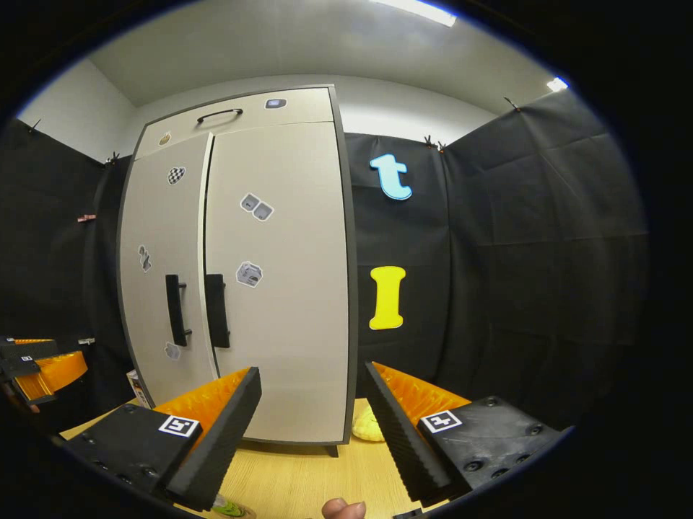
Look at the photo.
What's the depth of pixel (230, 197) in this frame? Answer in inches. -> Close to 14.2 inches.
What's the depth to pixel (494, 270)? Answer in inches. -> 33.1 inches, roughly.
Kindly provide the distance between pixel (494, 270) and pixel (230, 197). Answer in inches. -> That's roughly 38.6 inches.
